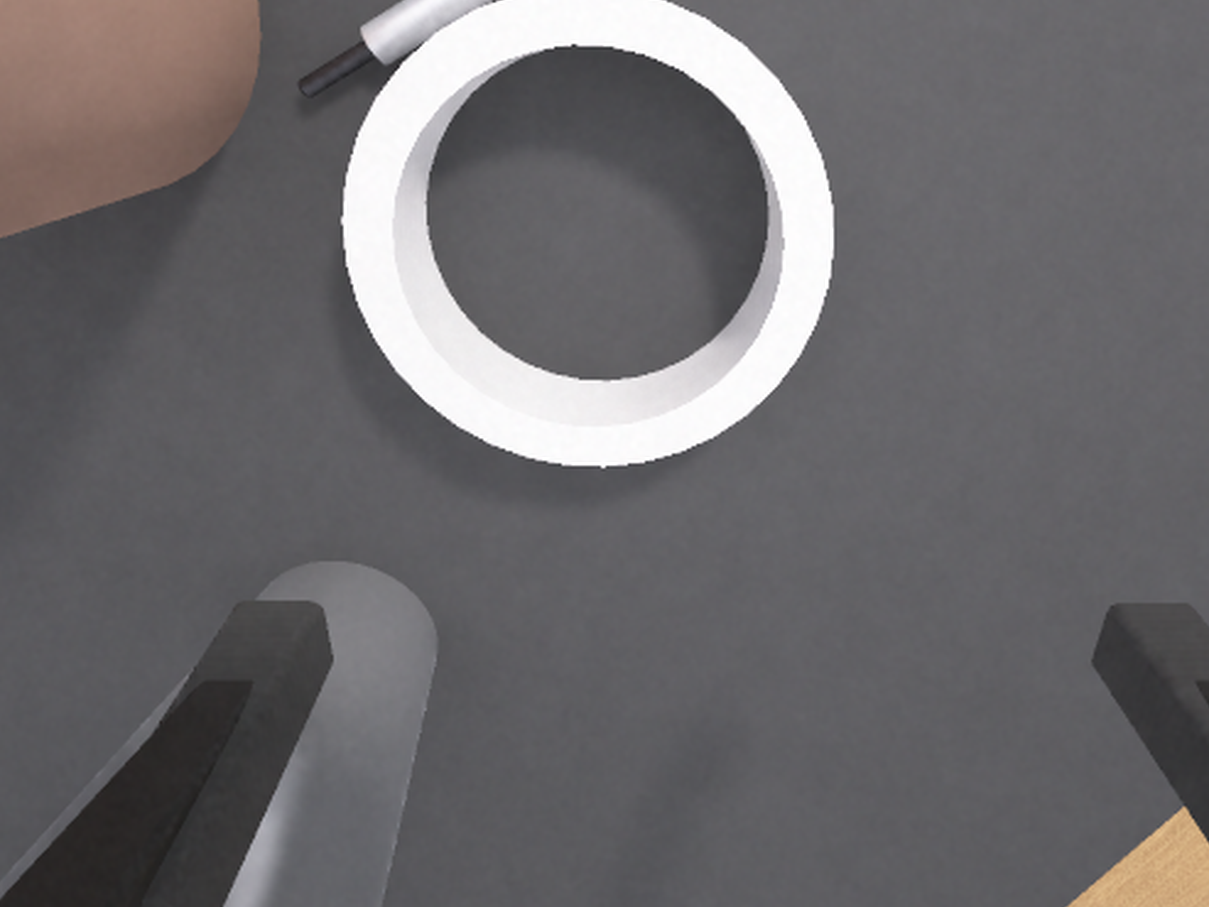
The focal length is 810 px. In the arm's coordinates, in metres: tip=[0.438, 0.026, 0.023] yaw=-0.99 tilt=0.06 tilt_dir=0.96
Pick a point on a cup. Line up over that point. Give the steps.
Cup: at (332, 768)
Going straight down, the gripper lands at: (690, 347)
Error right in the picture ~ -0.069 m
Error up in the picture ~ -0.065 m
Picture right, in the arm's axes = (cos(yaw), sin(yaw)) = (cos(-0.99), sin(-0.99)) = (0.549, -0.836)
Picture up, in the arm's axes = (-sin(yaw), cos(yaw)) = (0.836, 0.549)
Move = error right * picture right + error up * picture up = -0.069 * (0.549, -0.836) + (-0.065) * (0.836, 0.549) = (-0.092, 0.022) m
New position = tip + move = (0.438, 0.026) + (-0.092, 0.022) = (0.346, 0.048) m
Length of the move = sqrt((-0.092)**2 + 0.022**2) = 0.095 m
Lined up already (within 0.02 m)? 0.095 >= 0.02, so no
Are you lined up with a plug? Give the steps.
Plug: at (423, 15)
Going straight down, the gripper lands at: (690, 347)
Error right in the picture ~ -0.054 m
Error up in the picture ~ 0.071 m
Picture right, in the arm's axes = (cos(yaw), sin(yaw)) = (cos(-0.99), sin(-0.99)) = (0.549, -0.836)
Picture up, in the arm's axes = (-sin(yaw), cos(yaw)) = (0.836, 0.549)
Move = error right * picture right + error up * picture up = -0.054 * (0.549, -0.836) + 0.071 * (0.836, 0.549) = (0.030, 0.084) m
New position = tip + move = (0.438, 0.026) + (0.030, 0.084) = (0.468, 0.110) m
Length of the move = sqrt(0.030**2 + 0.084**2) = 0.089 m
Lined up (within 0.02 m)? 0.089 >= 0.02, so no
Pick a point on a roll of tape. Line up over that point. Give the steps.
Roll of tape: at (496, 376)
Going straight down, the gripper lands at: (690, 347)
Error right in the picture ~ -0.043 m
Error up in the picture ~ -0.002 m
Picture right, in the arm's axes = (cos(yaw), sin(yaw)) = (cos(-0.99), sin(-0.99)) = (0.549, -0.836)
Picture up, in the arm's axes = (-sin(yaw), cos(yaw)) = (0.836, 0.549)
Move = error right * picture right + error up * picture up = -0.043 * (0.549, -0.836) + (-0.002) * (0.836, 0.549) = (-0.025, 0.035) m
New position = tip + move = (0.438, 0.026) + (-0.025, 0.035) = (0.413, 0.061) m
Length of the move = sqrt((-0.025)**2 + 0.035**2) = 0.043 m
Lined up already (within 0.02 m)? 0.043 >= 0.02, so no
